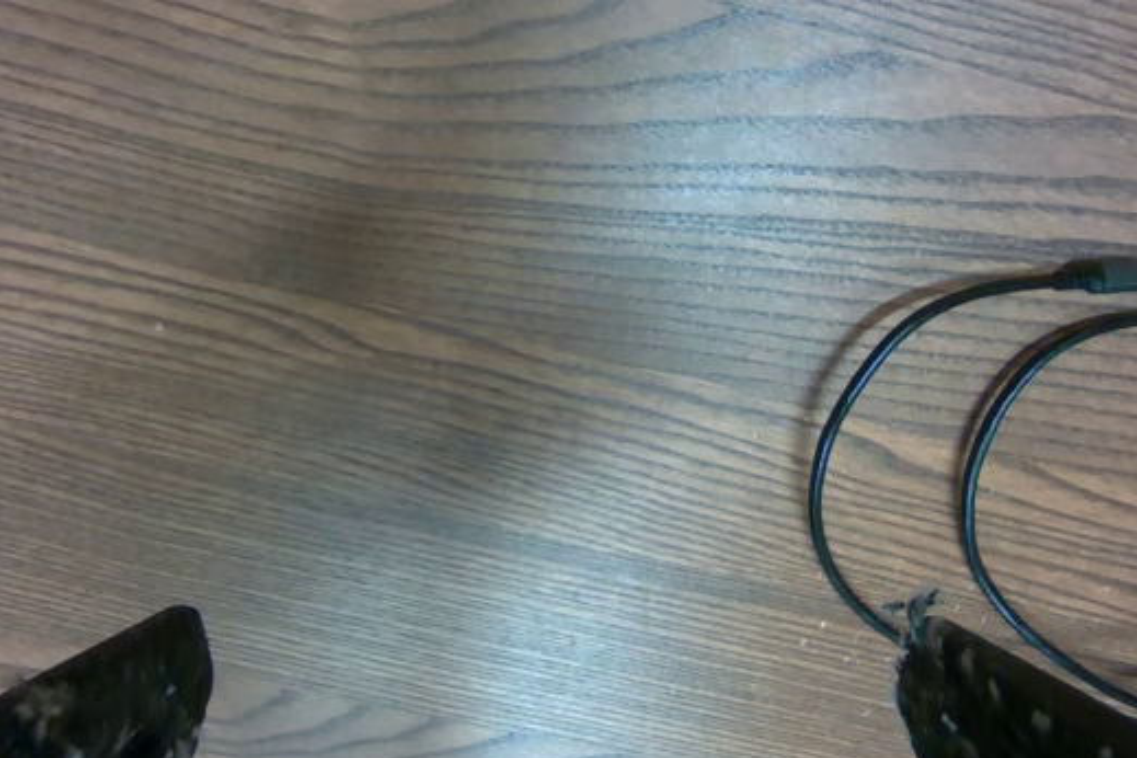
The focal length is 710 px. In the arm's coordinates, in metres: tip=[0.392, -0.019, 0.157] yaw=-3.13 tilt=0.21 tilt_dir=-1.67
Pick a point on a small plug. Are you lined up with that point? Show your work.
Small plug: at (1100, 274)
Going straight down, the gripper lands at: (550, 376)
Gap right in the picture ≈ 0.191 m
Gap up in the picture ≈ 0.039 m
Picture right, in the arm's axes = (cos(yaw), sin(yaw)) = (cos(-3.13), sin(-3.13)) = (-1.000, -0.012)
Picture up, in the arm's axes = (-sin(yaw), cos(yaw)) = (0.012, -1.000)
Move = gap right × picture right + gap up × picture up = 0.191 × (-1.000, -0.012) + 0.039 × (0.012, -1.000) = (-0.191, -0.041) m
New position = tip + move = (0.392, -0.019) + (-0.191, -0.041) = (0.201, -0.060) m
Length of the move = √((-0.191)² + (-0.041)²) = 0.195 m
Lined up (within 0.02 m)? 0.195 ≥ 0.02, so no
